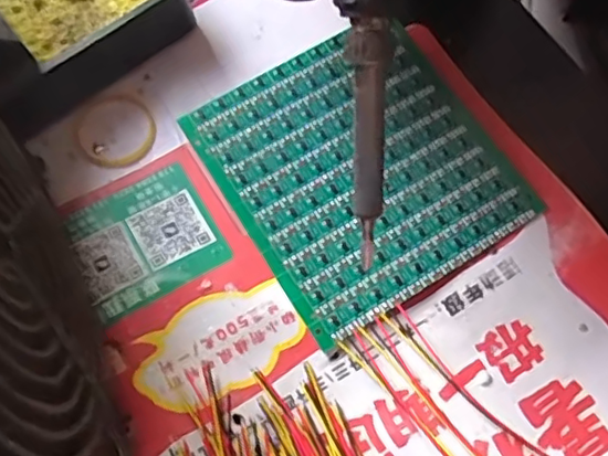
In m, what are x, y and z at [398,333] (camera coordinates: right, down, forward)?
(0.032, 0.036, 0.221)

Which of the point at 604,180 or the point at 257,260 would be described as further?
the point at 604,180

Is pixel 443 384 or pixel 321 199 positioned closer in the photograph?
pixel 443 384

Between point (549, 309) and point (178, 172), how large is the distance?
0.140m

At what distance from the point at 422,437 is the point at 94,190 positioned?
14.3cm

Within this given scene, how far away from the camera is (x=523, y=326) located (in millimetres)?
222

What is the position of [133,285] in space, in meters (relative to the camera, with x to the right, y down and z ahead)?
(-0.059, 0.020, 0.227)

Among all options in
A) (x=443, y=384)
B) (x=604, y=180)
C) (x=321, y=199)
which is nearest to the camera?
(x=443, y=384)

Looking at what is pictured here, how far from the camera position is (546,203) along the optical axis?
0.235 m

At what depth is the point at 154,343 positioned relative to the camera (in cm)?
22.0

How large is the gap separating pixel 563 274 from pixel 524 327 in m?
0.023

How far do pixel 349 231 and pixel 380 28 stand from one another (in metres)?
0.081

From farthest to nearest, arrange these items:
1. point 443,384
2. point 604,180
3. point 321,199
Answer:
1. point 604,180
2. point 321,199
3. point 443,384

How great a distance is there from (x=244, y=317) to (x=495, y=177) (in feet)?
0.337

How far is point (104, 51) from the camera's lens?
242 millimetres

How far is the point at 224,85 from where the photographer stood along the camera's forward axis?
10.57 inches

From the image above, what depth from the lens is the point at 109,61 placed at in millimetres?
248

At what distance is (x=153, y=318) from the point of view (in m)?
0.223

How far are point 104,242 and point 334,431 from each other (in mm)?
102

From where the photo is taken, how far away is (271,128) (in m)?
0.243

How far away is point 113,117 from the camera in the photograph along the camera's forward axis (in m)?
0.256

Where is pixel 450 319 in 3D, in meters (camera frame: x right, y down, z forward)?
(0.050, 0.031, 0.223)
